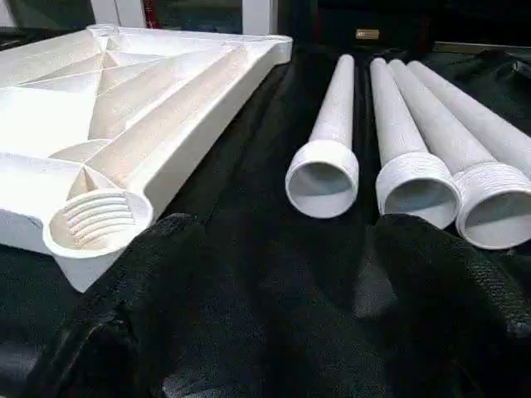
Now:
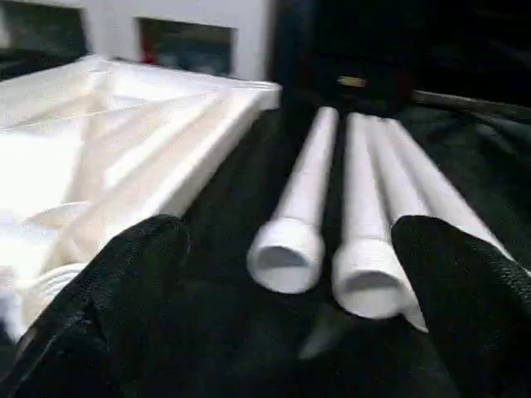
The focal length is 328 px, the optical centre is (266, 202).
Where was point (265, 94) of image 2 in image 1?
[279, 45]
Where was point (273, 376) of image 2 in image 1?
[322, 289]
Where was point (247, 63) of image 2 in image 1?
[256, 22]
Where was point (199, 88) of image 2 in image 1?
[209, 45]
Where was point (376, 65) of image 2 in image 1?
[391, 15]
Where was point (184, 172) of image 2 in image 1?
[204, 110]
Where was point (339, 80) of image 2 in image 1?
[354, 32]
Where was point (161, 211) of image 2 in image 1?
[185, 143]
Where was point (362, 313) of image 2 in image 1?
hidden
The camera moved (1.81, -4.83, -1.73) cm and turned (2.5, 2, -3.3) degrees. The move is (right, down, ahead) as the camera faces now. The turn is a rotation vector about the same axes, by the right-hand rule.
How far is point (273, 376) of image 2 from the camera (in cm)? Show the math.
Match in image 1: (322, 289)
Lens distortion: small
Without the rotation = (322, 289) rotated by (-2.5, -2, 3.3) degrees = (305, 307)
Parallax in y = 307 − 376 = -69 px
Pixels from centre = 307 − 202 = 105 px
Depth = (focal length × move down − pixels from centre × move ahead) / parallax = (328 × (-4.83) − 105 × (-1.73)) / (-69) = (-1584.24 − (-181.65)) / (-69) = -1402.59 / (-69) = 20.3 cm
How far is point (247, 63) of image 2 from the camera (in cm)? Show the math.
Match in image 1: (256, 22)
Lens distortion: small
Without the rotation = (256, 22) rotated by (-2.5, -2, 3.3) degrees = (255, 39)
Parallax in y = 39 − 63 = -24 px
Pixels from centre = 39 − 202 = -163 px
Depth = (focal length × move down − pixels from centre × move ahead) / parallax = (328 × (-4.83) − (-163) × (-1.73)) / (-24) = (-1584.24 − 281.99) / (-24) = -1866.23 / (-24) = 77.8 cm
